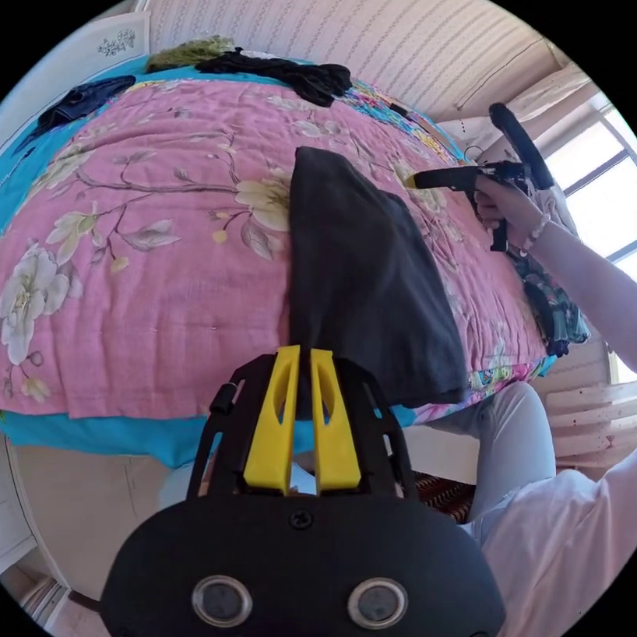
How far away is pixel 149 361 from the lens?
0.132 m

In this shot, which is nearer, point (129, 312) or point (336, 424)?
point (336, 424)

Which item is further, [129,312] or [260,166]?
[260,166]

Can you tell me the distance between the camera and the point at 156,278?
147 millimetres

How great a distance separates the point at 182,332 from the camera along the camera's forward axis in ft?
0.479

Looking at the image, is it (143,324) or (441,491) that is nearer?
(143,324)

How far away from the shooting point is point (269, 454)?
2.40 inches

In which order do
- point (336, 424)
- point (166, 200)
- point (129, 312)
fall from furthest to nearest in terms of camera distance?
point (166, 200), point (129, 312), point (336, 424)

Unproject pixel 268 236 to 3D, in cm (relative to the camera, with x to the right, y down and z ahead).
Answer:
(-4.7, -7.9, 20.0)

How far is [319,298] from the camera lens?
188 mm

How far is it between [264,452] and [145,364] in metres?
0.132

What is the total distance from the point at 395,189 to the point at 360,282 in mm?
313

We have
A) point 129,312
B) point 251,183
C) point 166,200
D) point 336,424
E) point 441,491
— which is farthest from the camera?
point 441,491

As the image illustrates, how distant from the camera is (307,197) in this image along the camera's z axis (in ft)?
0.721

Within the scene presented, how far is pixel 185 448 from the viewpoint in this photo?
14.1 centimetres

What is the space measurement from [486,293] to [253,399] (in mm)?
477

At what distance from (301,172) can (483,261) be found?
1.465ft

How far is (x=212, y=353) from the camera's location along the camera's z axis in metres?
0.151

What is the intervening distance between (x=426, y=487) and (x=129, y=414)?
0.568 meters

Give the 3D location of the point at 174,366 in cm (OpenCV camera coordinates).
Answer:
(-10.7, 3.3, 13.9)

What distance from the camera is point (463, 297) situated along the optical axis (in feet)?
1.054

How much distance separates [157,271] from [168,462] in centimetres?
16.3

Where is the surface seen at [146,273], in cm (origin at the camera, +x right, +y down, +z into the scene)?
(-13.9, -4.1, 14.5)
